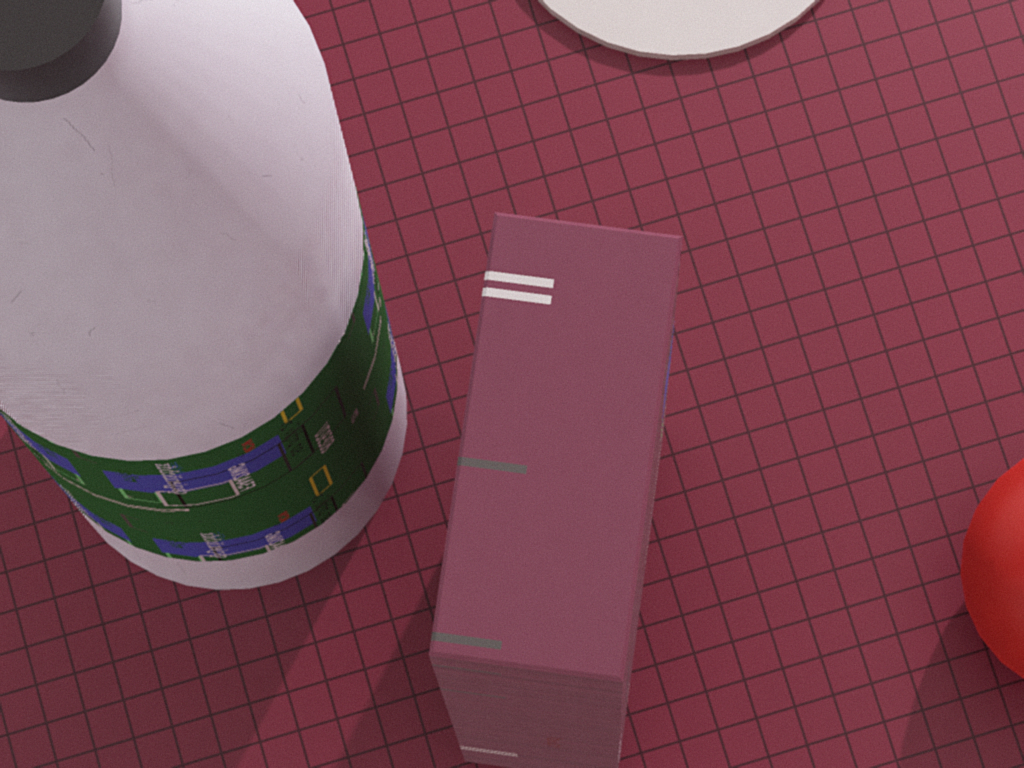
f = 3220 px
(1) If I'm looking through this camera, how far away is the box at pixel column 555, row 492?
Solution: 617 millimetres
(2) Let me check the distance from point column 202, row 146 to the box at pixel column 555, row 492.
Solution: 112 millimetres
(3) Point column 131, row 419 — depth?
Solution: 607 millimetres
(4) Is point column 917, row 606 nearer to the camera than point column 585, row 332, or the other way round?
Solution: point column 585, row 332
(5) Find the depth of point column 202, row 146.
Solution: 544 millimetres
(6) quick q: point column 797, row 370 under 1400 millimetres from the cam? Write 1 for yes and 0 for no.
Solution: 1
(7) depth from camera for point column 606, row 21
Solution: 821 millimetres
